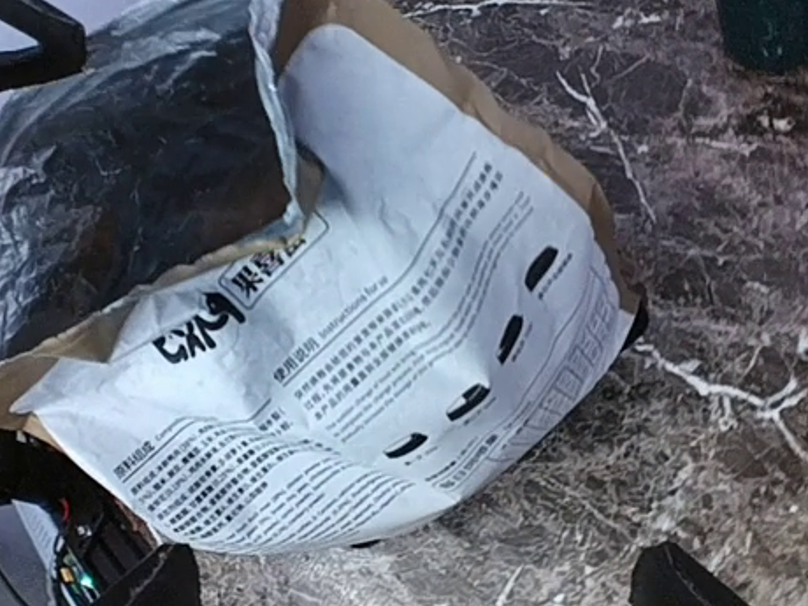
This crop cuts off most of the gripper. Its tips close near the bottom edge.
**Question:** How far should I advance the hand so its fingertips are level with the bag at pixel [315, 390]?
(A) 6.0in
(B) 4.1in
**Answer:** B

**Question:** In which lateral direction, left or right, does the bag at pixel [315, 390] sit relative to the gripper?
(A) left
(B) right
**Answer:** A

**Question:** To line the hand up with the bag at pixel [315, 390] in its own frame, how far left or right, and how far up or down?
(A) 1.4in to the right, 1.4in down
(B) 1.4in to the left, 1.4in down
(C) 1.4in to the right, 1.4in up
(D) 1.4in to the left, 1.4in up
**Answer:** B

